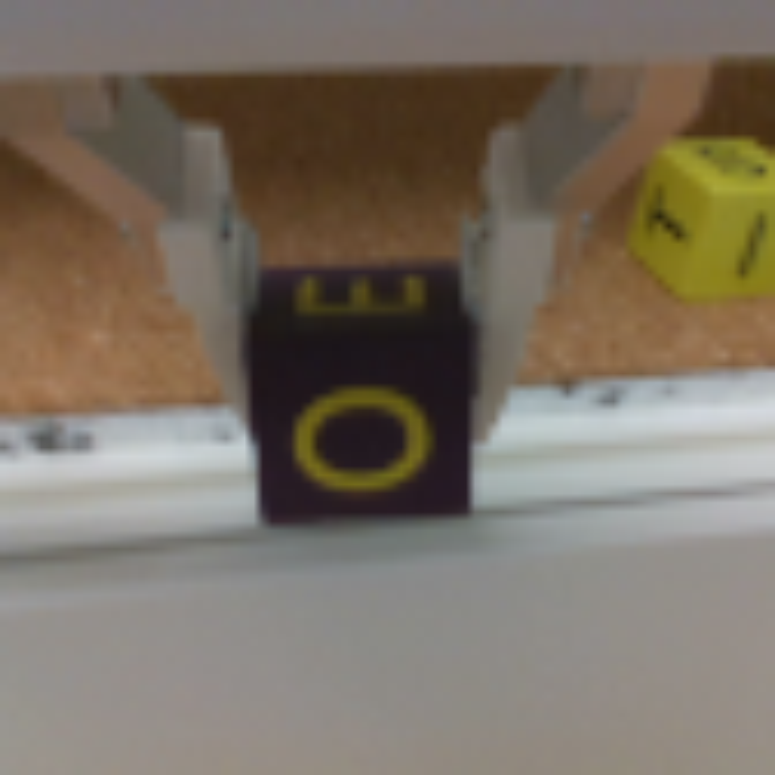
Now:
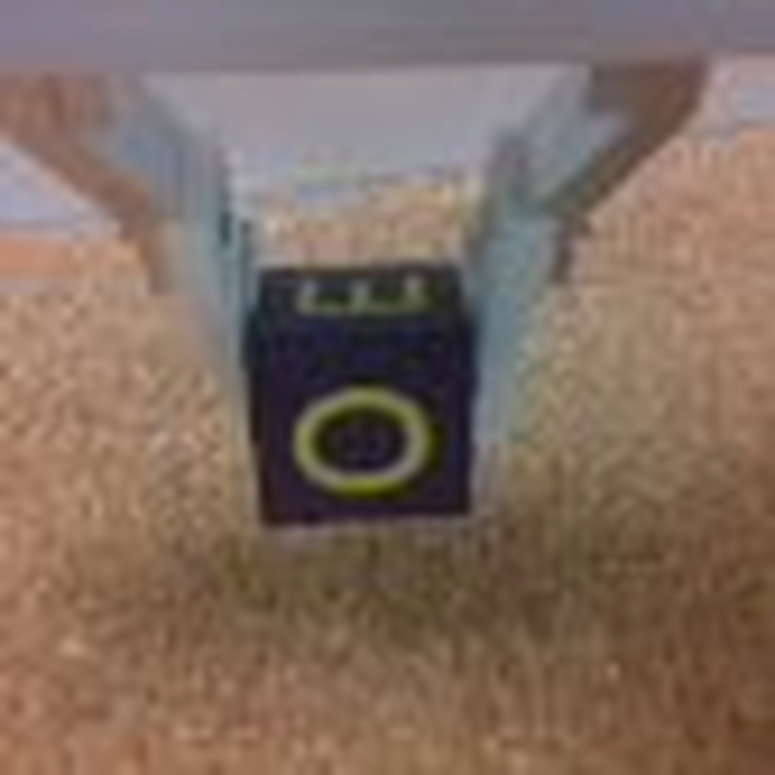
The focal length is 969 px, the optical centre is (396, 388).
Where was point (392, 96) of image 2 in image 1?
out of view
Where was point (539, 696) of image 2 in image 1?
out of view
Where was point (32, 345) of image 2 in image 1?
out of view
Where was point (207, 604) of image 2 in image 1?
out of view
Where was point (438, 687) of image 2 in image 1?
out of view
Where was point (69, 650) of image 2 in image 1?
out of view
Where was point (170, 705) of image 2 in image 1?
out of view
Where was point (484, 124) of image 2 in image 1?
out of view
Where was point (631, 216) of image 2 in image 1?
out of view
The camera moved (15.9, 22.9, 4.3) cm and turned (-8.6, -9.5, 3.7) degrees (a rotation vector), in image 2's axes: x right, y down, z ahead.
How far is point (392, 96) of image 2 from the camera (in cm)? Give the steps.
In image 1: out of view, so can't triangulate
Depth by eye: about 31.2 cm
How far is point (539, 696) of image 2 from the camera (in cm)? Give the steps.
In image 1: out of view, so can't triangulate
Depth by eye: about 19.9 cm
